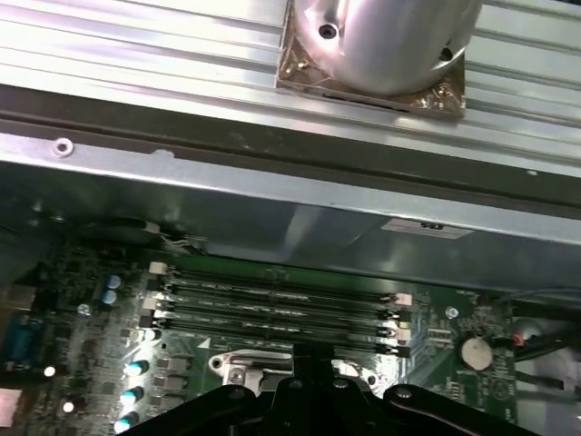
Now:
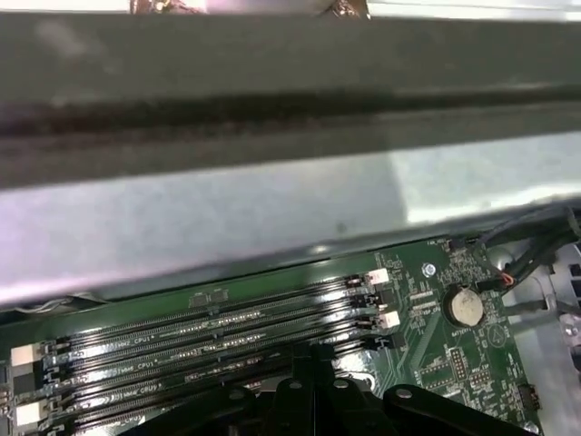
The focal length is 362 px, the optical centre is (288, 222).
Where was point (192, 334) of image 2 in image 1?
[256, 295]
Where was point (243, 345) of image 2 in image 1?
[288, 316]
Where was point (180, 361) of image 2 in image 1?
[243, 310]
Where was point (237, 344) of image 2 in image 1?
[284, 314]
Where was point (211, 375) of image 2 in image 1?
[261, 328]
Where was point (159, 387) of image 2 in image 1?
[225, 323]
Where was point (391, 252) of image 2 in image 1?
[424, 288]
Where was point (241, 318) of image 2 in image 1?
[293, 296]
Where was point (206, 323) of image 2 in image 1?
[268, 292]
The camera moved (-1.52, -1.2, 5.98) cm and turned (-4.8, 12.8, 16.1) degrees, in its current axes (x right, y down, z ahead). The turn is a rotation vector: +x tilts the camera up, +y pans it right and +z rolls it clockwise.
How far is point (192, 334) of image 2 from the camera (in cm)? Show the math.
Match in image 1: (256, 295)
Lens distortion: small
With the camera's turn undone = (256, 295) rotated by (4.8, -12.8, -16.1) degrees = (192, 284)
Parallax in y = 284 − 334 = -50 px
Pixels from centre = 284 − 222 = 62 px
Depth = (focal length × move down − pixels from centre × move ahead) ÷ parallax = (362 × (-1.2) − 62 × 5.98) ÷ (-50) = (-434.4 − 370.76) ÷ (-50) = -805.16 ÷ (-50) = 16.1 cm
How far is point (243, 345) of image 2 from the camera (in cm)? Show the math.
Match in image 1: (288, 316)
Lens distortion: small
With the camera's turn undone = (288, 316) rotated by (4.8, -12.8, -16.1) degrees = (230, 294)
Parallax in y = 294 − 345 = -51 px
Pixels from centre = 294 − 222 = 72 px
Depth = (focal length × move down − pixels from centre × move ahead) ÷ parallax = (362 × (-1.2) − 72 × 5.98) ÷ (-51) = (-434.4 − 430.56) ÷ (-51) = -864.96 ÷ (-51) = 17.0 cm
